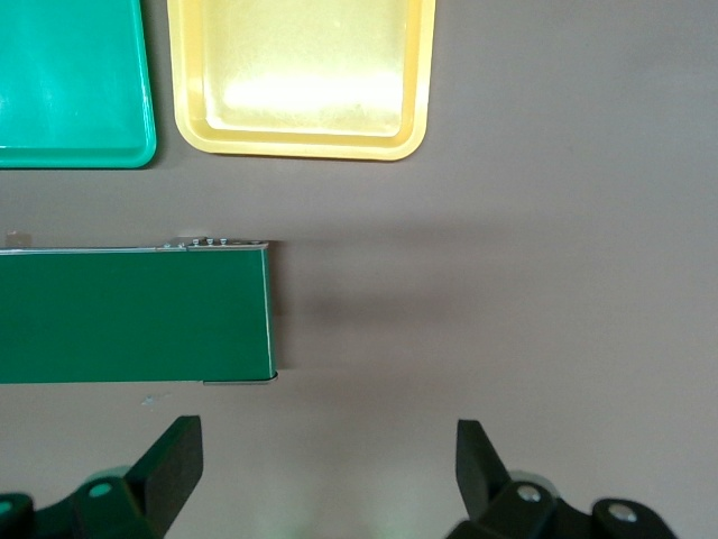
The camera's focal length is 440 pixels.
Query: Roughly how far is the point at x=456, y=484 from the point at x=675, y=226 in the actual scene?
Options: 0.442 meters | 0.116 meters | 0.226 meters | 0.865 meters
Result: 0.442 meters
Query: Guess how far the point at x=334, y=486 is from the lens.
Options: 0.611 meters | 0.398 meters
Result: 0.611 meters
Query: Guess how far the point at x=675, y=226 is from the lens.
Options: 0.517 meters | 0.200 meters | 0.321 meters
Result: 0.517 meters
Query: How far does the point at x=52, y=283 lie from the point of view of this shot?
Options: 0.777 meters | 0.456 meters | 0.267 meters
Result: 0.456 meters
